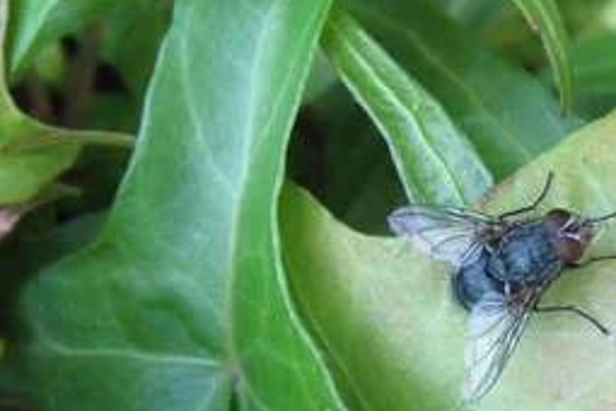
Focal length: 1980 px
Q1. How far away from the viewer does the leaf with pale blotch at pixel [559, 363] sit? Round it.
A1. 10 cm

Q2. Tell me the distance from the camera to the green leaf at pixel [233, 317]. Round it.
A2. 11 cm

